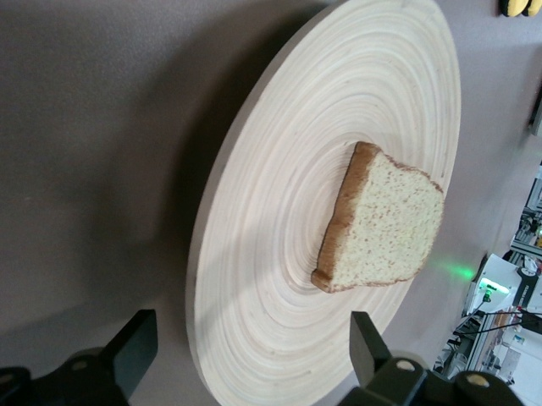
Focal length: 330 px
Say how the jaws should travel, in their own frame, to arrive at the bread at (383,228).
Right by 0.103 m, up by 0.033 m, forward by 0.119 m.
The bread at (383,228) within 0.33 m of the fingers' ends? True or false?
True.
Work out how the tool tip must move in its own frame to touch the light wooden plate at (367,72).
Right by 0.072 m, up by 0.146 m, forward by 0.063 m.
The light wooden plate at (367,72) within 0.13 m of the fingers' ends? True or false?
False.
